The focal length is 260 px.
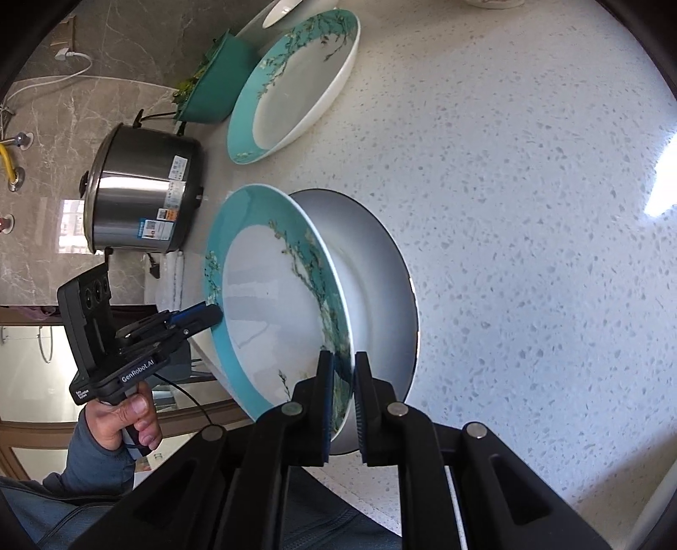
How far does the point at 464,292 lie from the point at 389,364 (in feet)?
0.188

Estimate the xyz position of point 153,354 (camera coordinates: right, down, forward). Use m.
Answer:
(-0.150, 0.048, 0.166)

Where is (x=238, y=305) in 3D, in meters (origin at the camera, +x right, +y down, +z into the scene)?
(-0.091, 0.010, 0.221)

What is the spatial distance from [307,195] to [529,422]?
0.680 feet

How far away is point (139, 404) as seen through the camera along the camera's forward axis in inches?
6.82

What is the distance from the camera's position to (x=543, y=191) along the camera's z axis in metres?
0.088

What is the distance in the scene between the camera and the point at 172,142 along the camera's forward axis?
0.318 metres

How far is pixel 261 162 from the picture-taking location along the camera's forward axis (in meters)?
0.248

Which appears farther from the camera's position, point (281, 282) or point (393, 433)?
point (281, 282)

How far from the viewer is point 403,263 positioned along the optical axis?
0.139m

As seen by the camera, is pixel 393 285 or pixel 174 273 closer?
pixel 393 285

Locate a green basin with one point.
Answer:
(216, 85)

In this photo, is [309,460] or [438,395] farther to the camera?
[438,395]

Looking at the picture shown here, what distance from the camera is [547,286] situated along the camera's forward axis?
0.090m

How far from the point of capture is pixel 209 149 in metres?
0.382

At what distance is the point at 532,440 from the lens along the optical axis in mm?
89

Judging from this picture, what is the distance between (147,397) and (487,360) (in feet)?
0.941

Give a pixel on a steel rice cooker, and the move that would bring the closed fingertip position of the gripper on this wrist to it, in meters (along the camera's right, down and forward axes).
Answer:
[140,195], offset (-0.313, -0.191, 0.165)

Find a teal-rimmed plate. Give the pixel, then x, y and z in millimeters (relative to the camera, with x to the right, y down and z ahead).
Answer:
(271, 305), at (-53, 9, 195)

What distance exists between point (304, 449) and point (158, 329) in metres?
0.242
